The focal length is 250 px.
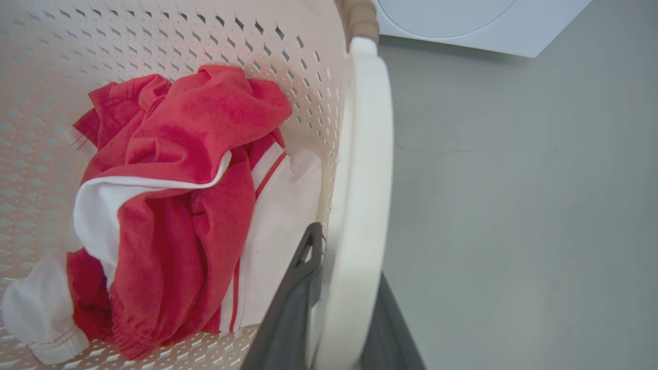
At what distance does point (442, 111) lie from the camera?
220 millimetres

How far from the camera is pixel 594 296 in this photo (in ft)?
0.61

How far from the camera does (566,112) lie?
0.680 ft

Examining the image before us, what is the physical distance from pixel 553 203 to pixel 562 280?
0.06 m

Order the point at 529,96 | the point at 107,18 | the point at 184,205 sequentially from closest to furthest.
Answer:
the point at 184,205 → the point at 107,18 → the point at 529,96

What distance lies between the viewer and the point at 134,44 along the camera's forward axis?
170mm

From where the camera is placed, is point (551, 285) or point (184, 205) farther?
point (551, 285)

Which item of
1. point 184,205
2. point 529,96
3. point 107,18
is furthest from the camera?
point 529,96

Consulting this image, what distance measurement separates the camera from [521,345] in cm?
18.5

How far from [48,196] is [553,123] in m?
0.42

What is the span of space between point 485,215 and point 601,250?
0.309 feet

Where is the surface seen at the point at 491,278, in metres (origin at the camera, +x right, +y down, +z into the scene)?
(0.128, 0.058, 0.194)

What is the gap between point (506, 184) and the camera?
204 mm

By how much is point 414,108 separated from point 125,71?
0.24 metres

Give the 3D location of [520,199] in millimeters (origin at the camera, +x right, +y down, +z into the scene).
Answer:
(156, -5, 201)

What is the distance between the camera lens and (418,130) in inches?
8.70

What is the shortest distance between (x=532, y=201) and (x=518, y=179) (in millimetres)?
21

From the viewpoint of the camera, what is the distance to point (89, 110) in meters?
0.20

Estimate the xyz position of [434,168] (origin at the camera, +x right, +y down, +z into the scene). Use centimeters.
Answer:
(9.0, -3.2, 21.5)

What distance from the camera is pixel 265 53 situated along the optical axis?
0.16m

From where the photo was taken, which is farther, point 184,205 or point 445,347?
point 445,347

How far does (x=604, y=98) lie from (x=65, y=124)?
0.46 m

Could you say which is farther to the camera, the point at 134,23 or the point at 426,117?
the point at 426,117
